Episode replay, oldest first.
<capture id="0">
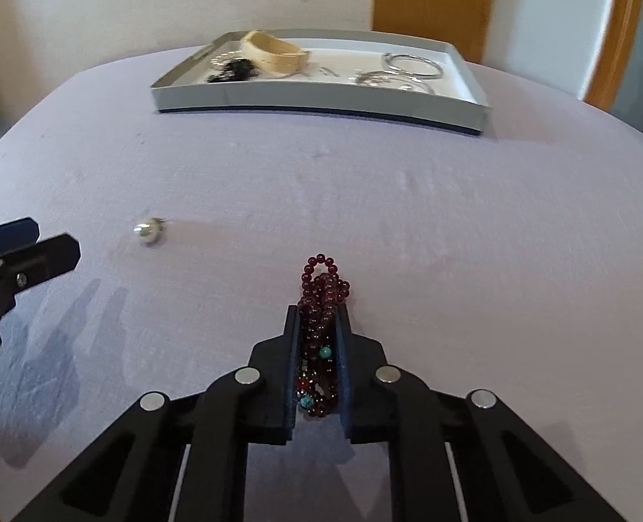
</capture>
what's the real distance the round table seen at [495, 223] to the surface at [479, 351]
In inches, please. Approximately 3.2 inches.
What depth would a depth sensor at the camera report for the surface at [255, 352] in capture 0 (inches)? Approximately 3.6 inches.
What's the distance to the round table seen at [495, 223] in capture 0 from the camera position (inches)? Approximately 6.4 inches.
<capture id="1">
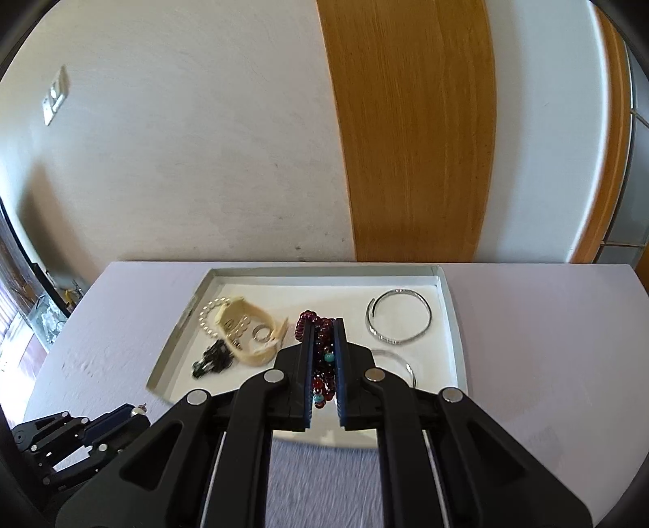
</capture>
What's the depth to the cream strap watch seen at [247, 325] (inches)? Approximately 10.6 inches.
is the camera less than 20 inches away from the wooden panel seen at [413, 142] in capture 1 Yes.
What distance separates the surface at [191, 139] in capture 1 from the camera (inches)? Approximately 10.4 inches.
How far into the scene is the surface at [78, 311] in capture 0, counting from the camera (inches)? Approximately 5.1 inches.
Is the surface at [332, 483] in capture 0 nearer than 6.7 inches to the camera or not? Yes.
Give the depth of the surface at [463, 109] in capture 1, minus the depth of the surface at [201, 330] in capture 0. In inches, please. 1.9 inches.
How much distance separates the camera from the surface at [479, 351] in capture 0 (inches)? Approximately 4.7 inches.
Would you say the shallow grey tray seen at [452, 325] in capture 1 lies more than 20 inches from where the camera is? No.
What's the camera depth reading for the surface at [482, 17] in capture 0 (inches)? Approximately 10.8 inches.
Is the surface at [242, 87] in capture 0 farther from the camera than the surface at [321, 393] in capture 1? Yes.
